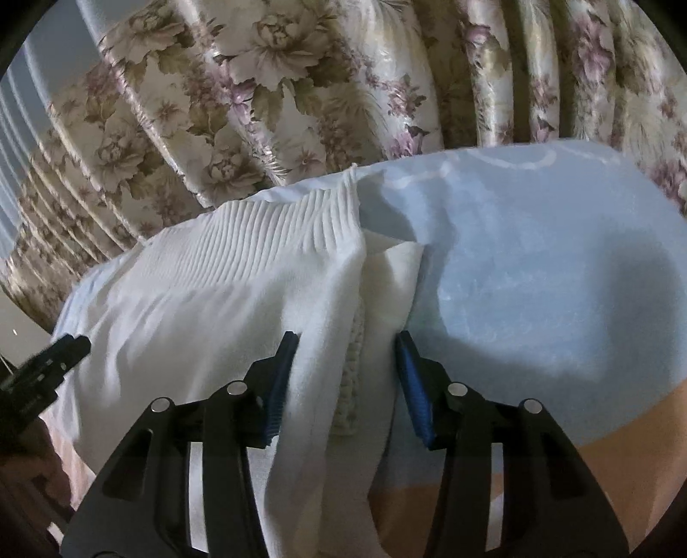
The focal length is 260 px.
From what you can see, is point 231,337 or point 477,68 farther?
point 477,68

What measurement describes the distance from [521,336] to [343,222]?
0.391 feet

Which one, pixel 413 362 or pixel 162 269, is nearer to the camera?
pixel 413 362

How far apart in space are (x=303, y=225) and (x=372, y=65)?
0.870 feet

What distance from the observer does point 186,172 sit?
434 mm

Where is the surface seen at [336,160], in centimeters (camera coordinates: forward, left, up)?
(43.6, 1.2, 20.1)

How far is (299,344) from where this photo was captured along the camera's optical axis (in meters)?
0.109

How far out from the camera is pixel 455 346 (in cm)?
10.9

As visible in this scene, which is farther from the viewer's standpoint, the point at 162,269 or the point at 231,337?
the point at 162,269

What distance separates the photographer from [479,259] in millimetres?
130

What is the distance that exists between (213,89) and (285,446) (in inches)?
21.39

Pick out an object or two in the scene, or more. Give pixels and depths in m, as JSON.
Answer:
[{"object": "garment", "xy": [193, 301], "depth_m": 0.173}]

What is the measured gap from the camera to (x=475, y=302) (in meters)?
0.117

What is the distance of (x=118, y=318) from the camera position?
0.202 meters

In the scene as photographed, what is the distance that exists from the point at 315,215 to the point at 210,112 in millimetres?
418

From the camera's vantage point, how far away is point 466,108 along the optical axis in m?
0.367

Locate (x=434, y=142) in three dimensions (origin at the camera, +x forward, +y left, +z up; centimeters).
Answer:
(32.9, -12.9, 18.8)

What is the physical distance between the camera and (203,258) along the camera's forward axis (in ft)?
0.659
